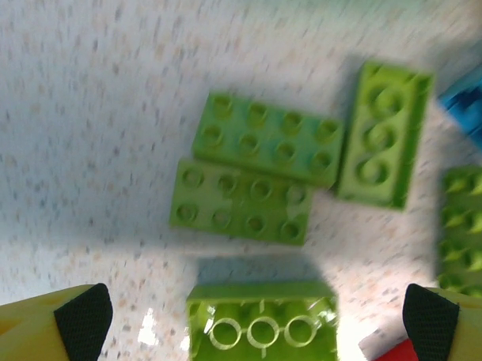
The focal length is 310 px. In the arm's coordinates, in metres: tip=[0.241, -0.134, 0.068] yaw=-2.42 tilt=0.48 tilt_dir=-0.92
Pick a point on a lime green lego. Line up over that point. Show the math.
Lime green lego: at (263, 325)
Spot straight below the gripper: (253, 260)
Offset right in the picture ≈ 0.004 m
Offset up in the picture ≈ -0.026 m
Picture right, in the arm's axes = (cos(yaw), sin(yaw)) = (cos(-2.42), sin(-2.42)) = (-0.751, -0.661)
Picture up, in the arm's axes = (-sin(yaw), cos(yaw)) = (0.661, -0.751)
Move = offset right × picture right + offset up × picture up = 0.004 × (-0.751, -0.661) + (-0.026) × (0.661, -0.751) = (-0.020, 0.017) m
New position = tip + move = (0.241, -0.134) + (-0.020, 0.017) = (0.221, -0.117) m
Length of the move = √((-0.020)² + 0.017²) = 0.026 m
Lined up before moving (within 0.02 m)? 0.026 ≥ 0.02, so no
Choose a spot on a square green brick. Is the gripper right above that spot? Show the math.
Square green brick: at (472, 248)
Spot straight below the gripper: (253, 260)
Offset right in the picture ≈ 0.092 m
Offset up in the picture ≈ 0.009 m
Picture right, in the arm's axes = (cos(yaw), sin(yaw)) = (cos(-2.42), sin(-2.42)) = (-0.751, -0.661)
Picture up, in the arm's axes = (-sin(yaw), cos(yaw)) = (0.661, -0.751)
Move = offset right × picture right + offset up × picture up = 0.092 × (-0.751, -0.661) + 0.009 × (0.661, -0.751) = (-0.063, -0.068) m
New position = tip + move = (0.241, -0.134) + (-0.063, -0.068) = (0.178, -0.202) m
Length of the move = √((-0.063)² + (-0.068)²) = 0.093 m
Lined up (within 0.02 m)? 0.093 ≥ 0.02, so no
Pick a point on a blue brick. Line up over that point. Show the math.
Blue brick: at (476, 100)
Spot straight below the gripper: (253, 260)
Offset right in the picture ≈ 0.096 m
Offset up in the picture ≈ 0.073 m
Picture right, in the arm's axes = (cos(yaw), sin(yaw)) = (cos(-2.42), sin(-2.42)) = (-0.751, -0.661)
Picture up, in the arm's axes = (-sin(yaw), cos(yaw)) = (0.661, -0.751)
Move = offset right × picture right + offset up × picture up = 0.096 × (-0.751, -0.661) + 0.073 × (0.661, -0.751) = (-0.024, -0.118) m
New position = tip + move = (0.241, -0.134) + (-0.024, -0.118) = (0.217, -0.252) m
Length of the move = √((-0.024)² + (-0.118)²) = 0.120 m
Lined up before moving (within 0.02 m)? 0.120 ≥ 0.02, so no
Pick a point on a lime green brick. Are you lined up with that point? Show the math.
Lime green brick: at (392, 92)
Spot straight below the gripper: (253, 260)
Offset right in the picture ≈ 0.062 m
Offset up in the picture ≈ 0.078 m
Picture right, in the arm's axes = (cos(yaw), sin(yaw)) = (cos(-2.42), sin(-2.42)) = (-0.751, -0.661)
Picture up, in the arm's axes = (-sin(yaw), cos(yaw)) = (0.661, -0.751)
Move = offset right × picture right + offset up × picture up = 0.062 × (-0.751, -0.661) + 0.078 × (0.661, -0.751) = (0.005, -0.100) m
New position = tip + move = (0.241, -0.134) + (0.005, -0.100) = (0.246, -0.234) m
Length of the move = √(0.005² + (-0.100)²) = 0.100 m
Lined up (within 0.02 m)? 0.100 ≥ 0.02, so no
